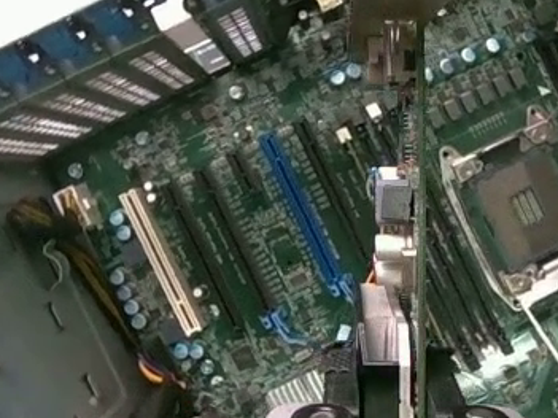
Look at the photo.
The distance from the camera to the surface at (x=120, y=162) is thirty-six centimetres.
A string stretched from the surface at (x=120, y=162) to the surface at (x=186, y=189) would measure four centimetres.
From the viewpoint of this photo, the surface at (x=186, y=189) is thirty-six centimetres away.
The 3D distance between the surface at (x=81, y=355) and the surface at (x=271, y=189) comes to thirteen centimetres.
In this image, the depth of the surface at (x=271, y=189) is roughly thirty-six centimetres.
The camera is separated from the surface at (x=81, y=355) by thirty-two centimetres.
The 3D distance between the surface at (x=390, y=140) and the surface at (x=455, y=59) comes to six centimetres.
